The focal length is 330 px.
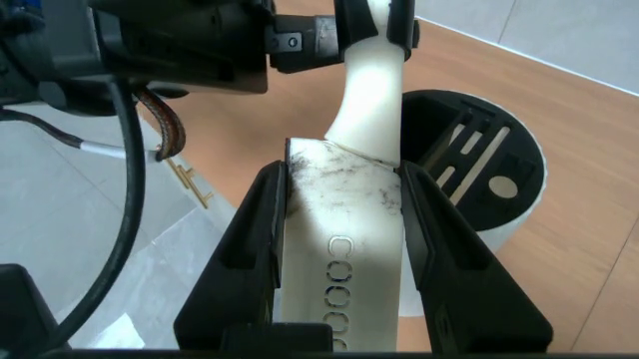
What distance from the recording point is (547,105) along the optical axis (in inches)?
21.77

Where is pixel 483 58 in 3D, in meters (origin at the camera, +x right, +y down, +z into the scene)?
(0.329, -0.238, 0.642)

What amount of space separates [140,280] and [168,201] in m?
0.324

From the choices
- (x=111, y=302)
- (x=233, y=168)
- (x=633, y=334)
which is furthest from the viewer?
(x=111, y=302)

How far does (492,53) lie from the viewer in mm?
655

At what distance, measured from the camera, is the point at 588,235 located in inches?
16.44

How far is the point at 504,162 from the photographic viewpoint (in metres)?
0.242

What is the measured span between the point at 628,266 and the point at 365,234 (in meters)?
0.453

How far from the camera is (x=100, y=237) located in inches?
45.38

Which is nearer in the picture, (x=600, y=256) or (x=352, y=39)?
(x=352, y=39)

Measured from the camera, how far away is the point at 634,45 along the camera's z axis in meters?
0.488

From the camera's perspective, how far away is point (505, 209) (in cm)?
22.2

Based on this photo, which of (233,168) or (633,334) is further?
(233,168)

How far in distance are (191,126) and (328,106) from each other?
10.16 inches

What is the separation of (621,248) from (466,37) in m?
0.487

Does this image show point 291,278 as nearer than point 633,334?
Yes

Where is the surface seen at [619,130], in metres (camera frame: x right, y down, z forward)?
(0.474, -0.076, 0.507)

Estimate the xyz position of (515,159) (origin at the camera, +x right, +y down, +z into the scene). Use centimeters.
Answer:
(14.7, -1.4, 24.1)

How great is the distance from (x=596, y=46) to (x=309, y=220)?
637mm

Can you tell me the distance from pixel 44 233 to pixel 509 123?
4.220 feet

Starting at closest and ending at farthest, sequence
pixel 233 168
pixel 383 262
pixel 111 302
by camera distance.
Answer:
pixel 383 262 → pixel 233 168 → pixel 111 302

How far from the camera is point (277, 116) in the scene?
23.69 inches

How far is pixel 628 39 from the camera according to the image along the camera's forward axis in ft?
1.599
